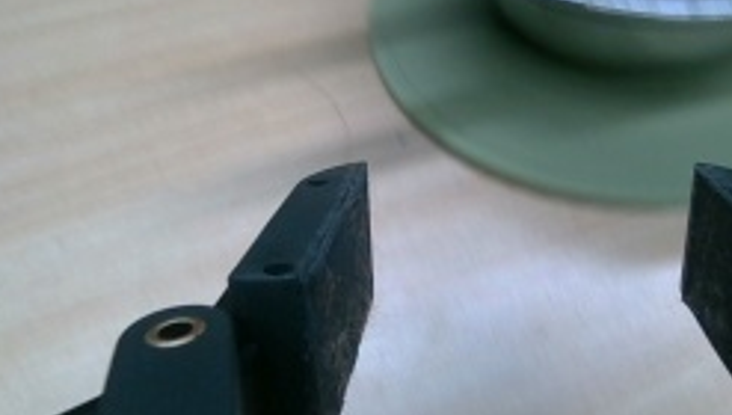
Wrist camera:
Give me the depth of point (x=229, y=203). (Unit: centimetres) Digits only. 17.8
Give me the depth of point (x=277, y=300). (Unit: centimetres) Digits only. 7.2
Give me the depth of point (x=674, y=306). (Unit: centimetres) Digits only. 13.8
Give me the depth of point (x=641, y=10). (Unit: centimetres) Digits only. 12.3
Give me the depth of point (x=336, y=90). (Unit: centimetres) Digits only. 19.6
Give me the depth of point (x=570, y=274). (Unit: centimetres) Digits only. 14.8
